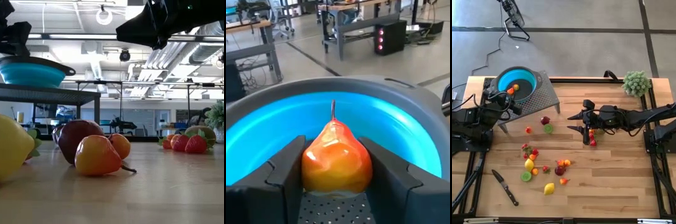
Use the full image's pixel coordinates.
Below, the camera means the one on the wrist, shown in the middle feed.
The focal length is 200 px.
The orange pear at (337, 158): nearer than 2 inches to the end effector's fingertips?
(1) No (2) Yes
2
